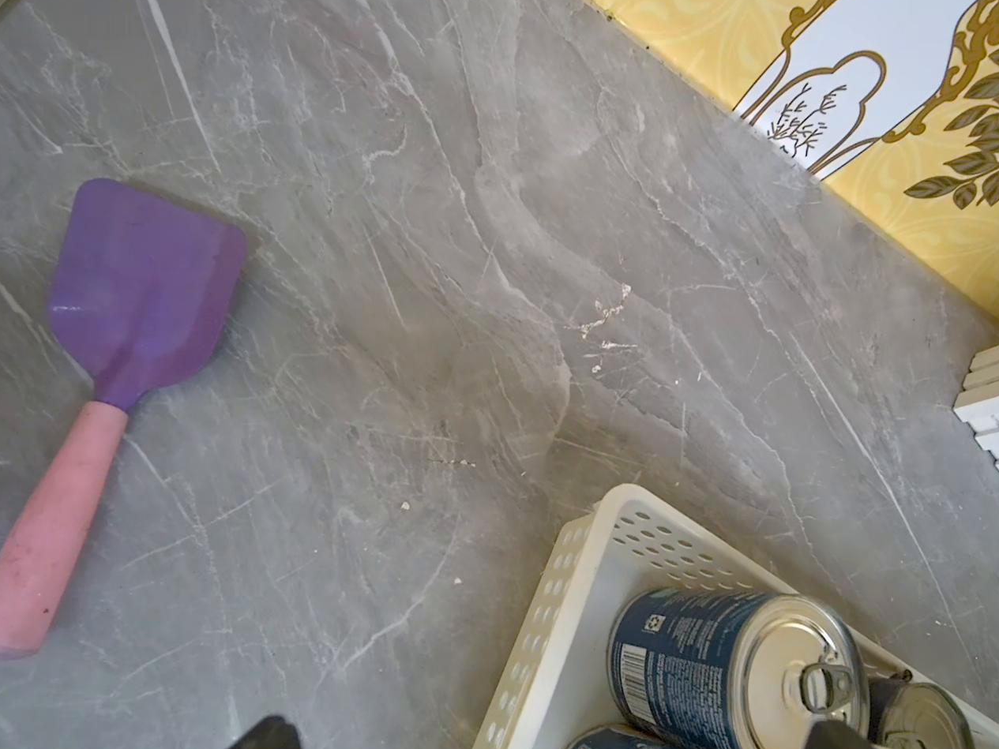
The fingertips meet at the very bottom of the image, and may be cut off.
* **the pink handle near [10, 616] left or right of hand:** Left
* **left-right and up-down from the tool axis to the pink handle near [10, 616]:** Left: 20.4cm and down: 5.7cm
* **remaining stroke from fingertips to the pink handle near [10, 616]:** 9.2cm
